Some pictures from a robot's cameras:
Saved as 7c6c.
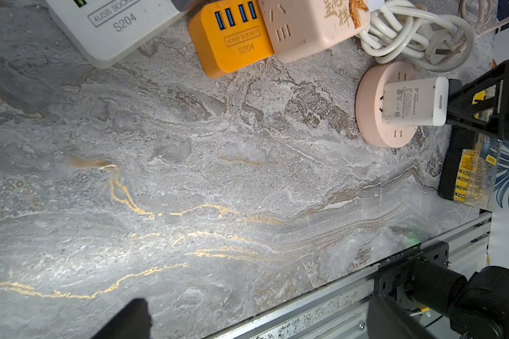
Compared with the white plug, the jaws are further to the left in the image.
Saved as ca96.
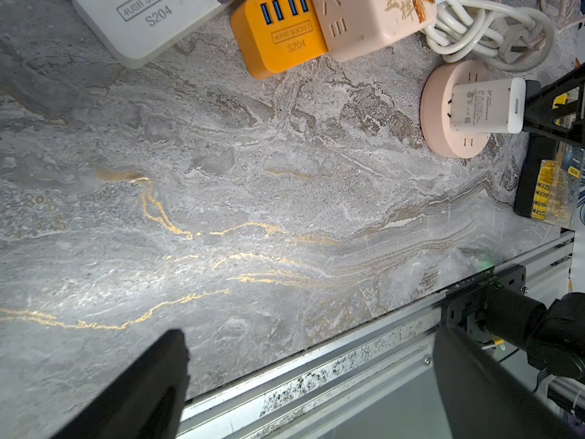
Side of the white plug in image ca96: right.
